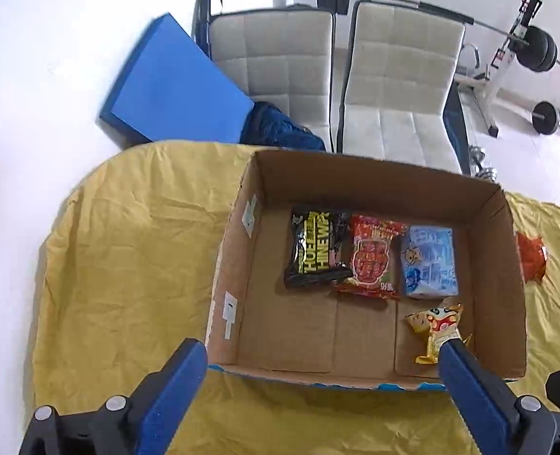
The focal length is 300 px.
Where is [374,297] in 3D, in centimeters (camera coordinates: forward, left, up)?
(34.0, -11.5, -8.5)

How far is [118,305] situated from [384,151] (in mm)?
814

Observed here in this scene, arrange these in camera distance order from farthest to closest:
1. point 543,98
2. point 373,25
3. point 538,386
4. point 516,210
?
point 543,98, point 373,25, point 516,210, point 538,386

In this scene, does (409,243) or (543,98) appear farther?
(543,98)

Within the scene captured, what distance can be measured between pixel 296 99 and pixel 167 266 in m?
0.73

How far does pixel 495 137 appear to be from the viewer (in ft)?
5.28

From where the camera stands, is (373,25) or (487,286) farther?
(373,25)

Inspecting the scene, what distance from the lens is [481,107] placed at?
5.704 feet

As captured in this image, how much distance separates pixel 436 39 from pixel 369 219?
2.669 feet

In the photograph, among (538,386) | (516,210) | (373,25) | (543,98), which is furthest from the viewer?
(543,98)

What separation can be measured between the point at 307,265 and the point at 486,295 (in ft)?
0.75

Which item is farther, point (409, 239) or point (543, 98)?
point (543, 98)

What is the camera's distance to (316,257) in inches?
13.62

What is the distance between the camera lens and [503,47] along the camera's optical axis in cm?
129.3

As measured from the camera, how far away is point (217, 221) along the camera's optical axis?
0.41m

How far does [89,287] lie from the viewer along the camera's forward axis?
362 millimetres

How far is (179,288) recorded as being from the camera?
0.36 m

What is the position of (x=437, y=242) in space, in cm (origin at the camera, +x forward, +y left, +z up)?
(33.1, -19.6, -1.6)

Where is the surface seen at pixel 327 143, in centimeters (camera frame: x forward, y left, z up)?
(87.9, -14.0, 26.2)

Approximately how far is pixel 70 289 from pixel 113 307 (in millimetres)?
98

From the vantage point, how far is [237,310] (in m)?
0.32

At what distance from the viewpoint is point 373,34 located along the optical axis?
0.77 m

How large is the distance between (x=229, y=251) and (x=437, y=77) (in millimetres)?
989
